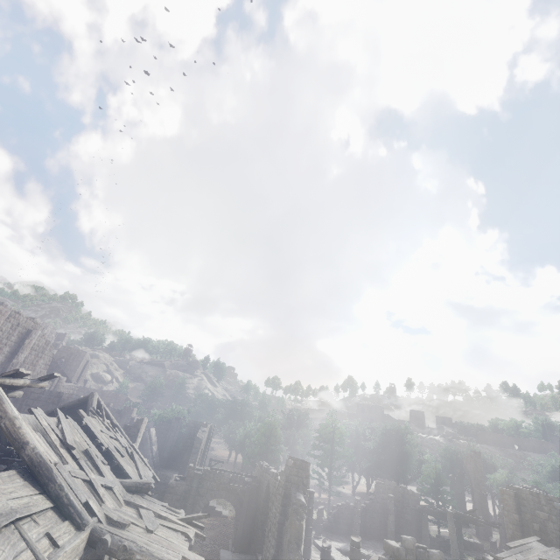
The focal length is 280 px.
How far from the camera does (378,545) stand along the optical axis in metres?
25.4

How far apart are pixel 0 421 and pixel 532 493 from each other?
32282 mm

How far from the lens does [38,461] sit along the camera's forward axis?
7.46 metres

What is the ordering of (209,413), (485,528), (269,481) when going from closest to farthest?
(269,481) → (485,528) → (209,413)

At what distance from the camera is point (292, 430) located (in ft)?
184

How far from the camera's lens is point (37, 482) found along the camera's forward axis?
736cm

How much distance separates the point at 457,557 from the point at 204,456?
26.0 m

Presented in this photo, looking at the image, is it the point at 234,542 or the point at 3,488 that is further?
the point at 234,542

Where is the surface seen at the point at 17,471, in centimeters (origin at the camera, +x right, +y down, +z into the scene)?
(-669, 488, 715)

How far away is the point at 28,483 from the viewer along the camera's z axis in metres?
7.05

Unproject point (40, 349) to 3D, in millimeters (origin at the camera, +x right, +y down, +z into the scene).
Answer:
(-26616, 7736, 31141)

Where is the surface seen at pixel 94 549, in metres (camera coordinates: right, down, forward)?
(-4.88, 7.09, 7.38)

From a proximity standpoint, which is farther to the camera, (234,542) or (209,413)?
(209,413)

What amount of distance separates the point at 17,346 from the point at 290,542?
30.9 meters

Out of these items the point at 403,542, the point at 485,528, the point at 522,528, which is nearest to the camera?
the point at 403,542

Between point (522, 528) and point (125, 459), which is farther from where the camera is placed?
point (522, 528)

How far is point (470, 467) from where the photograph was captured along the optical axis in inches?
1625

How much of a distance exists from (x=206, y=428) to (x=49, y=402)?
15.0 meters

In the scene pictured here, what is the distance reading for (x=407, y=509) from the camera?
2886 cm

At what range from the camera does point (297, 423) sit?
6253cm

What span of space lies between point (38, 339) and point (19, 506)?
32.3m

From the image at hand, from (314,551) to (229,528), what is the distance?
909cm

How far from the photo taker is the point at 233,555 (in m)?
17.9
